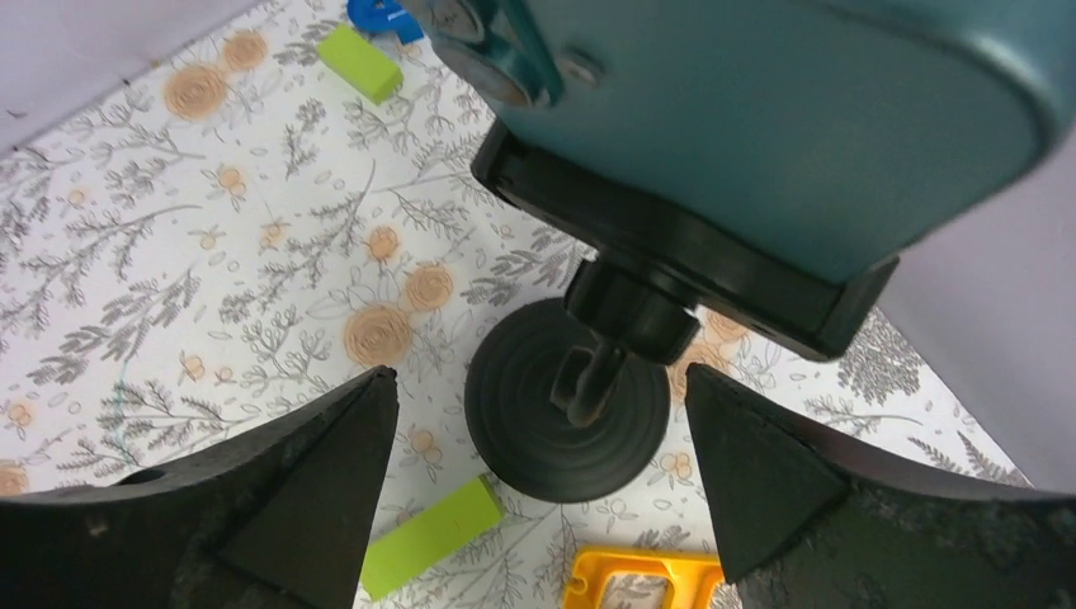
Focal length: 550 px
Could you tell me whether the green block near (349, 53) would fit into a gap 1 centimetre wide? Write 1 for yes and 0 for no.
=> 0
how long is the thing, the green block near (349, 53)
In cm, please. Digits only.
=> 5.5
